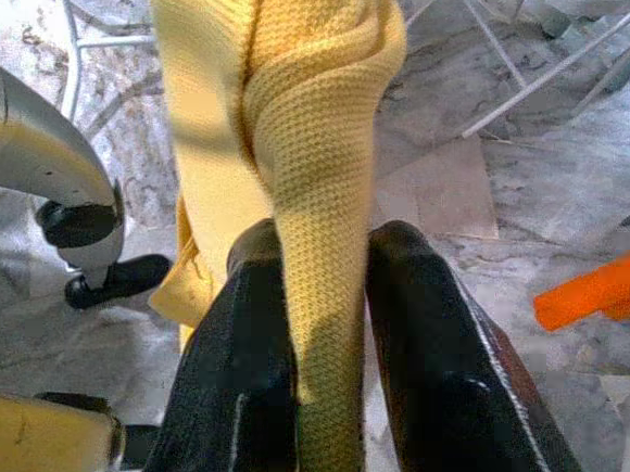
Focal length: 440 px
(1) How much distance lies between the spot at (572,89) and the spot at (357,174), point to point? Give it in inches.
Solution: ~56.7 inches.
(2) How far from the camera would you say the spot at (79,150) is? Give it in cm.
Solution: ~43.6 centimetres.
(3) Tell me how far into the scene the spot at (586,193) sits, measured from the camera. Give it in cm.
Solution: ~109.5 centimetres.
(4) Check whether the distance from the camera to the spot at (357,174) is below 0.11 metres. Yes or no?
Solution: Yes.
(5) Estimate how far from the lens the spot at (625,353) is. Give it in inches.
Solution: ~37.0 inches.
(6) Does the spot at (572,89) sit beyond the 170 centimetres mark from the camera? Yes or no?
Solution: No.
